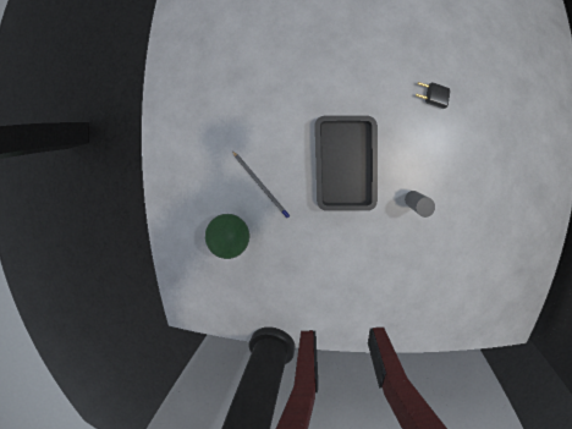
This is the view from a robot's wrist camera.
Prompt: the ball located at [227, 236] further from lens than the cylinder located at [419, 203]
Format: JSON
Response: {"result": true}

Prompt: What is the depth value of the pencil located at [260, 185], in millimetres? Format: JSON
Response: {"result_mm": 394}

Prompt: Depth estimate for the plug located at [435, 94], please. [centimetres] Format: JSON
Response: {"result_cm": 30.3}

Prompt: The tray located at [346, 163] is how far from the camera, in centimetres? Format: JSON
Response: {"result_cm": 36.6}

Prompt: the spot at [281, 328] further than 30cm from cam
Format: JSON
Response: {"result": true}

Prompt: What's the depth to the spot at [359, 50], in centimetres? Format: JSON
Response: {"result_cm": 32.6}

